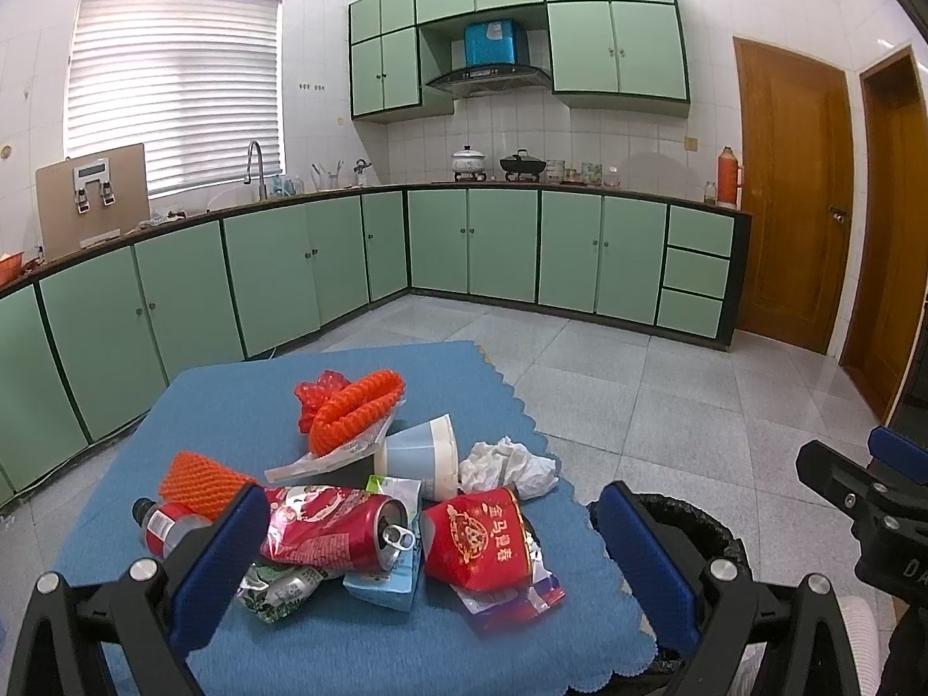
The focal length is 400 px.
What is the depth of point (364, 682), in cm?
20.5
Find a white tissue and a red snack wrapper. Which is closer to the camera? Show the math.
White tissue: pixel (491, 466), depth ≈ 34.9 cm
Red snack wrapper: pixel (473, 539), depth ≈ 27.9 cm
Compare the depths: 27.9 < 34.9
Closer to the camera: red snack wrapper
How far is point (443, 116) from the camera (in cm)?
257.0
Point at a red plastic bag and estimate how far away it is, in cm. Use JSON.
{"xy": [311, 389], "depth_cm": 43.6}
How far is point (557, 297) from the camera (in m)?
2.216
